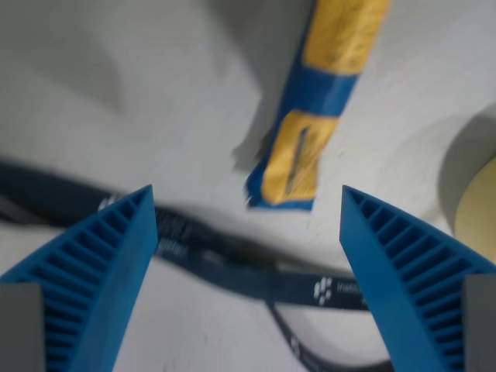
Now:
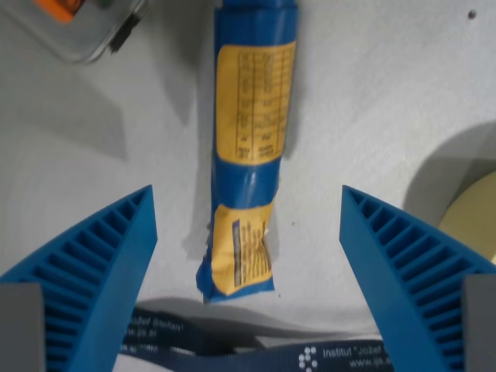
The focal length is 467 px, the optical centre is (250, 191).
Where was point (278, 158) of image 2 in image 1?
[357, 75]
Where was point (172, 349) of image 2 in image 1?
[203, 254]
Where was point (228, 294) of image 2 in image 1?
[274, 203]
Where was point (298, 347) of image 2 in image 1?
[317, 276]
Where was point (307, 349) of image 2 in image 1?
[324, 279]
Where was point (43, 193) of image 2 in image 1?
[111, 71]
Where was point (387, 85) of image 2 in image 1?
[461, 35]
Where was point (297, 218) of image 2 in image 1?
[346, 150]
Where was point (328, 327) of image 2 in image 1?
[345, 265]
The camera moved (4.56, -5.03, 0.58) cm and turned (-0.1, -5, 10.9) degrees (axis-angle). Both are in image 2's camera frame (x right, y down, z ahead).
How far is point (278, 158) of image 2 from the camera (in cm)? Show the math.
In image 1: (357, 75)
Lens distortion: small
Corrected for the turn = (357, 75) rotated by (0.1, 5, -10.9) degrees = (376, 49)
Disparity in y = 49 - 158 = -109 px
Pixels from centre = 49 - 191 = -142 px
Depth = (focal length * move down - pixels from centre * move ahead) / disparity = (467 * (-5.03) - (-142) * 0.58) / (-109) = (-2349.01 - (-82.36)) / (-109) = -2266.65 / (-109) = 20.8 cm
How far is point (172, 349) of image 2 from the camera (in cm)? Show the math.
In image 1: (203, 254)
Lens distortion: small
Corrected for the turn = (203, 254) rotated by (0.1, 5, -10.9) degrees = (256, 257)
Disparity in y = 257 - 349 = -92 px
Pixels from centre = 257 - 191 = 66 px
Depth = (focal length * move down - pixels from centre * move ahead) / disparity = (467 * (-5.03) - 66 * 0.58) / (-92) = (-2349.01 - 38.28) / (-92) = -2387.29 / (-92) = 25.9 cm
